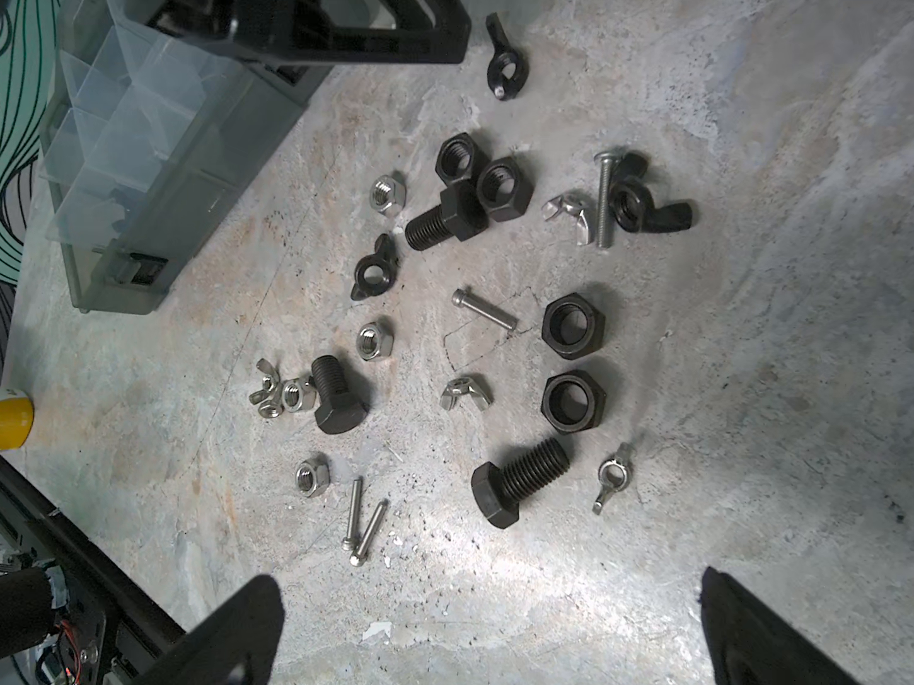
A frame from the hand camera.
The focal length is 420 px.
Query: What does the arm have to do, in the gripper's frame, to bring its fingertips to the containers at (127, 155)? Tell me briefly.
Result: That's 258 millimetres left, 73 millimetres up and 272 millimetres forward.
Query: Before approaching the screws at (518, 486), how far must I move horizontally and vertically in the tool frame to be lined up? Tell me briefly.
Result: Shift 16 millimetres right and 38 millimetres down.
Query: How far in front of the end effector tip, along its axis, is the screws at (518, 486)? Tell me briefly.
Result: 76 millimetres more.
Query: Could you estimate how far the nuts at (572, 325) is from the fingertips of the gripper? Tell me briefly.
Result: Around 119 millimetres, I'd say.
